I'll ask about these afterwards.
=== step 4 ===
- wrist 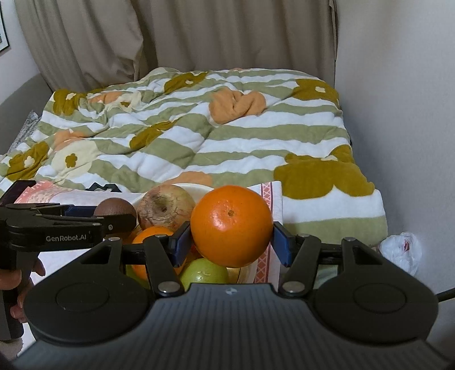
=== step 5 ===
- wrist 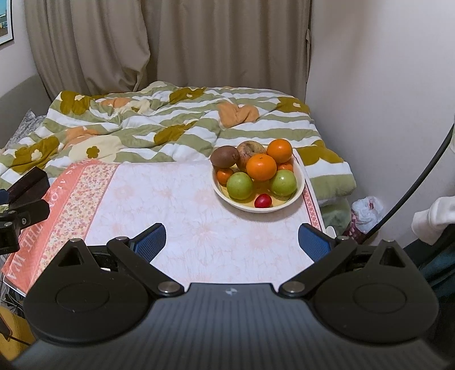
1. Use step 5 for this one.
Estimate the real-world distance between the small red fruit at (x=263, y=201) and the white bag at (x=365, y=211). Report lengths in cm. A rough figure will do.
59 centimetres
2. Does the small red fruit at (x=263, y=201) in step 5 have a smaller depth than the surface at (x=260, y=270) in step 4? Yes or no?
no
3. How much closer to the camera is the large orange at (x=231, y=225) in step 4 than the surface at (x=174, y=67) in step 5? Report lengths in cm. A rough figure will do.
124 centimetres
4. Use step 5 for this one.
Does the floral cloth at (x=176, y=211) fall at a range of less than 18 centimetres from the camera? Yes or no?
no
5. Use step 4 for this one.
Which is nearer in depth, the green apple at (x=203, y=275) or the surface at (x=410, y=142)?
the green apple at (x=203, y=275)
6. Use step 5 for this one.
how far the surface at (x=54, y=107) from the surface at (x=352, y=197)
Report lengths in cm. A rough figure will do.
177 centimetres
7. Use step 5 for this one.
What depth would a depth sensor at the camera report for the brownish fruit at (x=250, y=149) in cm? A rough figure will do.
45 centimetres
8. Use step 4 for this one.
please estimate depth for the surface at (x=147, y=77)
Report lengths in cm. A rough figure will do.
112 centimetres
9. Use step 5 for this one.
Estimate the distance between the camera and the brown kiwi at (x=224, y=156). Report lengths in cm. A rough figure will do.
43 centimetres
